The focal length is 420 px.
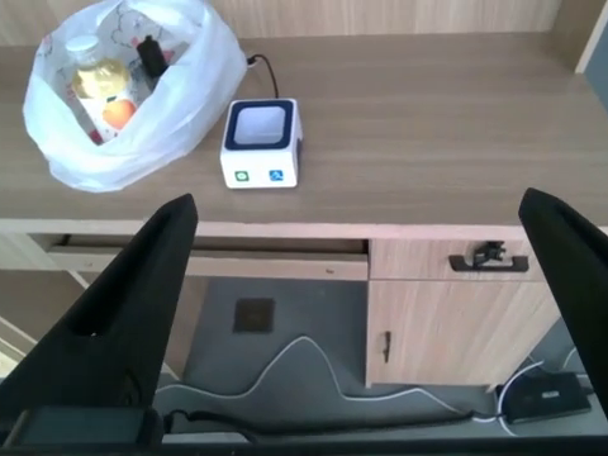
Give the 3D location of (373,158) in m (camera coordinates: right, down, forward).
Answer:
(0.097, -0.098, 0.581)

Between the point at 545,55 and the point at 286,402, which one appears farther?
the point at 286,402

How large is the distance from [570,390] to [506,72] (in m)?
0.832

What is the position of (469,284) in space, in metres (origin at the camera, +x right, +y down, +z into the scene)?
(0.249, 0.085, 0.615)

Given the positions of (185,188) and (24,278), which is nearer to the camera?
(185,188)

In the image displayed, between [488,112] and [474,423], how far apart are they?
79.0 cm

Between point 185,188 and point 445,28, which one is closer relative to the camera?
point 185,188

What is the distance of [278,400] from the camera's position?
41.18 inches

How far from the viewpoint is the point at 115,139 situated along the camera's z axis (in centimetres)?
48.8

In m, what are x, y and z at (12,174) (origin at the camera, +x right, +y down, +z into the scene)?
(-0.431, -0.080, 0.630)

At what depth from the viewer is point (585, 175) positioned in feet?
1.743

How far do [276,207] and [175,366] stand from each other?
740mm

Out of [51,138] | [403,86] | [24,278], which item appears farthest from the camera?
[24,278]

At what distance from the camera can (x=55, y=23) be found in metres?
0.827

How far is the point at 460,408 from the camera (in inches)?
40.98

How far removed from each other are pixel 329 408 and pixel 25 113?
0.870 metres

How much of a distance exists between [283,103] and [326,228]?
183 millimetres

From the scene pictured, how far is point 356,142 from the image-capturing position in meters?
0.607

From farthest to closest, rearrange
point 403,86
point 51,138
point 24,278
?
point 24,278 > point 403,86 > point 51,138

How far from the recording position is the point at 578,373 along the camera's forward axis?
1.090m

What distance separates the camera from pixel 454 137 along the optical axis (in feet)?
1.953

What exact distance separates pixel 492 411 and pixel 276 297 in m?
0.641

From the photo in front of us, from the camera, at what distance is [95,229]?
56.6 centimetres
